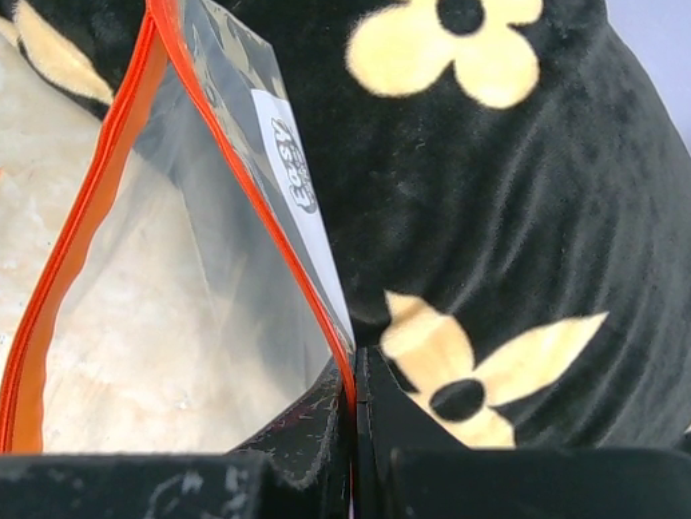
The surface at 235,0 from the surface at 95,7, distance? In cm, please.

8.0 centimeters.

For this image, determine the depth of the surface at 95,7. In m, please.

0.271 meters.

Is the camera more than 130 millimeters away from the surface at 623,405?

Yes.

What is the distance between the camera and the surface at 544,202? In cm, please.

26.1 centimeters.

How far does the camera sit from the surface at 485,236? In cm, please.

25.8 centimeters.

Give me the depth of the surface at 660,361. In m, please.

0.302 meters.

